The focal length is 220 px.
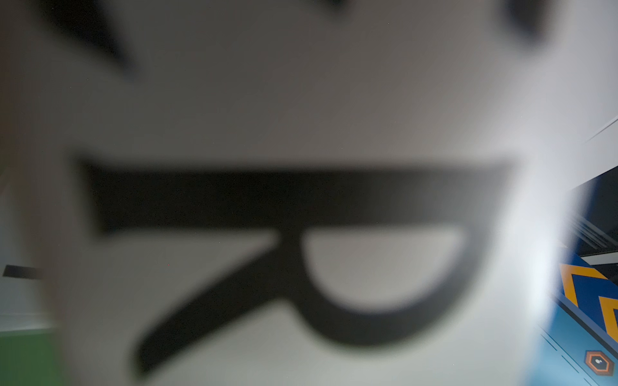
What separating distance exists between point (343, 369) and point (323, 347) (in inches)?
1.12

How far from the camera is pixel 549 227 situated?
0.088 m

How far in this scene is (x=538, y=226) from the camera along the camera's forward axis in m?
0.088

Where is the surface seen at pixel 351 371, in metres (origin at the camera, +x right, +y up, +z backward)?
(0.014, -0.048, -0.061)

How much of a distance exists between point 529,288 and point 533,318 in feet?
0.046

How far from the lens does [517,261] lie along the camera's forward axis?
3.54 inches

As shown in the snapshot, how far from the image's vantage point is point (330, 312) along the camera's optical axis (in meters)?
0.084

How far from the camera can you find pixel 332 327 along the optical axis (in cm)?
8.5

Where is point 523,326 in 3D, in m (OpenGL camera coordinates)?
(0.098, -0.056, -0.095)

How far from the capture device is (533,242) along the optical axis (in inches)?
3.50

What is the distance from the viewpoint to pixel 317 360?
8.7 centimetres

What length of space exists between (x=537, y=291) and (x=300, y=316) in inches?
4.05

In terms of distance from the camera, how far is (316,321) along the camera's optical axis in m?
0.083

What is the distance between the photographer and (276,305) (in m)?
0.082

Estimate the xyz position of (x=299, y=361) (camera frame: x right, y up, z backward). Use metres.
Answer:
(-0.001, -0.065, -0.087)

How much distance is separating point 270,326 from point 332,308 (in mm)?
25
